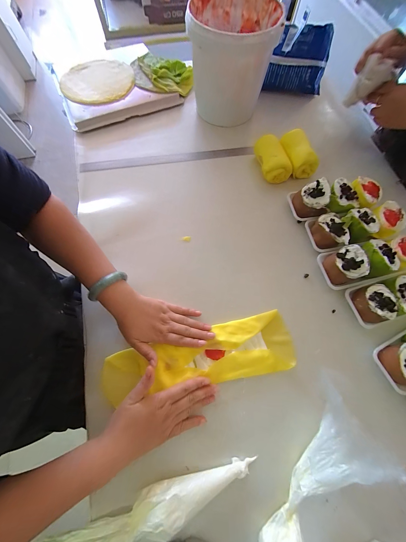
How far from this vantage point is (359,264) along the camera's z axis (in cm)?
37.3

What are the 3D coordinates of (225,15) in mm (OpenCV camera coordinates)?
(57, -628, 495)

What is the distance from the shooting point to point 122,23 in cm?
140.9

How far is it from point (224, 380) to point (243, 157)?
537 mm

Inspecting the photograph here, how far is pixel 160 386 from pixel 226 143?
23.74 inches

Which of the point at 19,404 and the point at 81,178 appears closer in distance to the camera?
the point at 19,404

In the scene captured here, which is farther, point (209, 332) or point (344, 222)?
point (344, 222)

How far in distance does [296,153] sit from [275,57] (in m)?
0.330

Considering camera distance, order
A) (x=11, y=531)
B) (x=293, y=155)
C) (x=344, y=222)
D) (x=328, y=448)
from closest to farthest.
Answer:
(x=11, y=531), (x=328, y=448), (x=344, y=222), (x=293, y=155)

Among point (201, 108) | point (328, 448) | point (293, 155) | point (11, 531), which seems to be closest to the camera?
point (11, 531)

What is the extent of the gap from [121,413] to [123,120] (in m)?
0.695

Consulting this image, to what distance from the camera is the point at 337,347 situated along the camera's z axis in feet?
1.236

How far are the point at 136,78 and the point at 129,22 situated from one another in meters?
1.408

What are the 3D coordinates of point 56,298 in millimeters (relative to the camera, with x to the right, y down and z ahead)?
(-211, 39, 290)

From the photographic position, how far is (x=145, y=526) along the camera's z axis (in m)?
0.265

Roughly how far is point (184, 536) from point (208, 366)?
0.230 metres

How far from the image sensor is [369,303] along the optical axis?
1.184ft

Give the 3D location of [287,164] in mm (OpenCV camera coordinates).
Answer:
(198, -247, 468)

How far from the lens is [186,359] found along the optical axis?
354mm

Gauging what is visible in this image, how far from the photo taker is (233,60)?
45.0cm

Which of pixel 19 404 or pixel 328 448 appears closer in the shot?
pixel 19 404

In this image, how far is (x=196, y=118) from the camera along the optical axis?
23.20 inches

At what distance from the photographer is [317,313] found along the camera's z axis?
0.402 m
